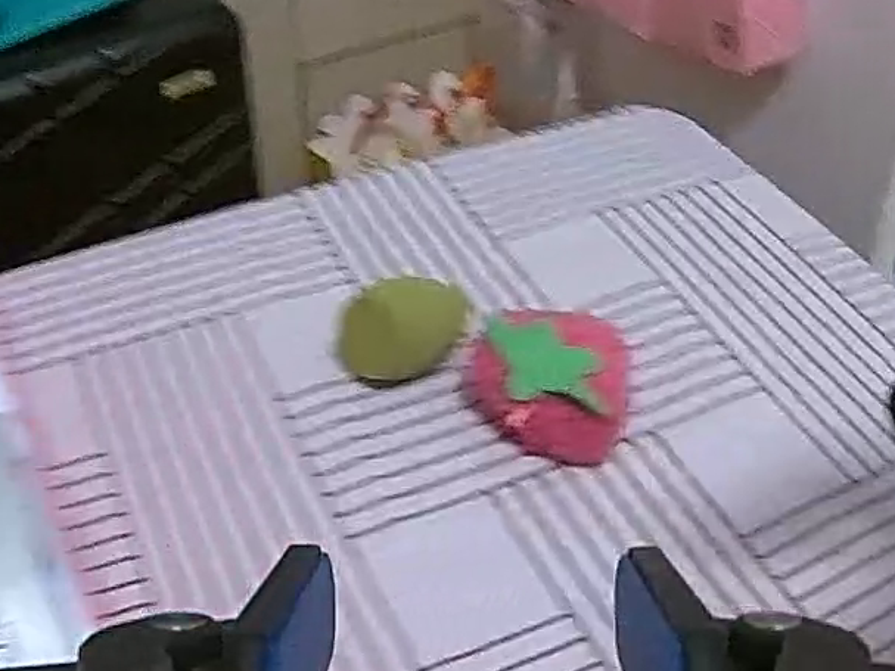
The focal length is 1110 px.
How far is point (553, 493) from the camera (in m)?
0.40
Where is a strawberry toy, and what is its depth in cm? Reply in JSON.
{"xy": [549, 387], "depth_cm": 39.9}
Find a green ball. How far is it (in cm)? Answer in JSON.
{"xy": [398, 331], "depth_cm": 42.6}
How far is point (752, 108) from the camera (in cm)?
113.6
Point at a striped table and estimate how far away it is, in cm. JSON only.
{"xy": [819, 438], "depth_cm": 42.1}
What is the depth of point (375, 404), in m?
0.43
